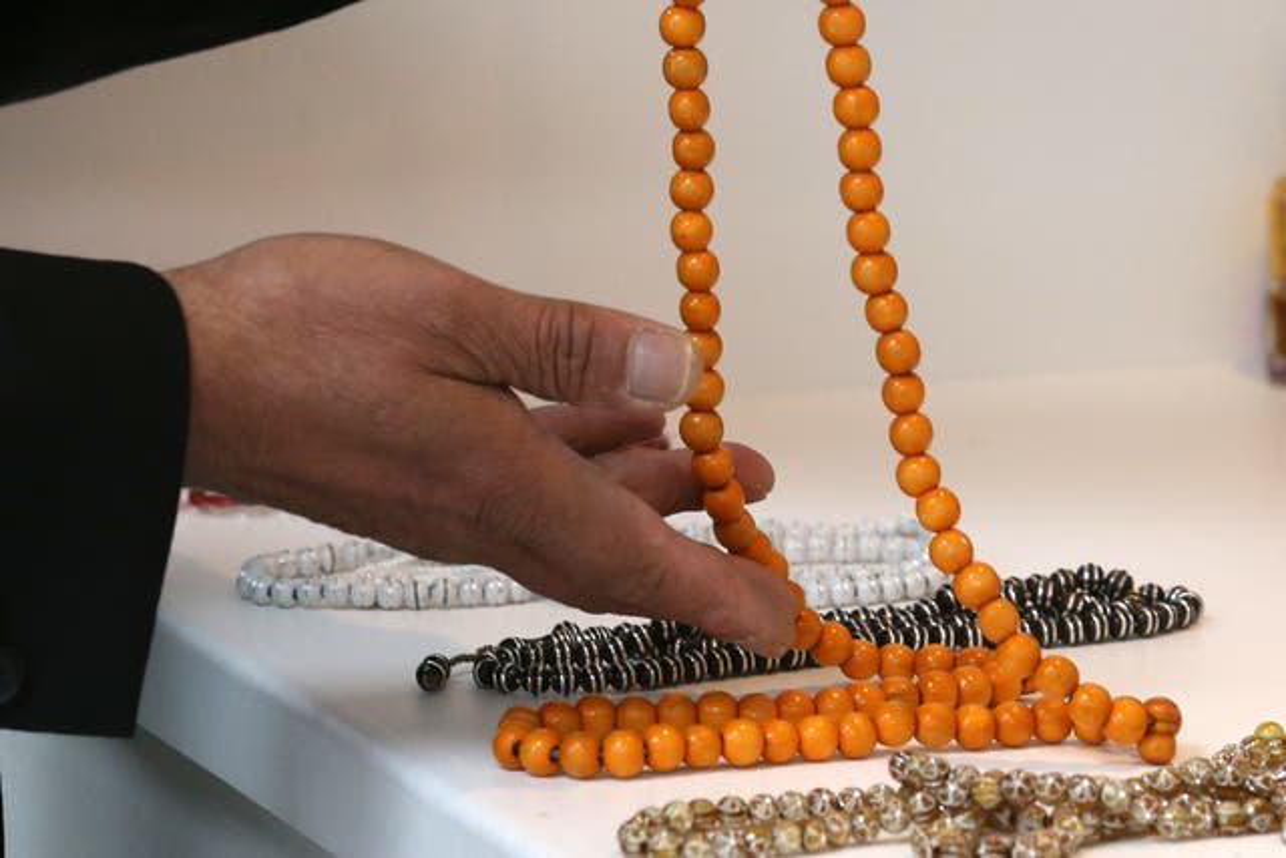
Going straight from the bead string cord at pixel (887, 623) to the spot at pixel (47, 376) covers 0.25m.
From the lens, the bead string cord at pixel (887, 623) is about 0.88m away.
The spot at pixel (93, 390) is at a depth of 0.74m.
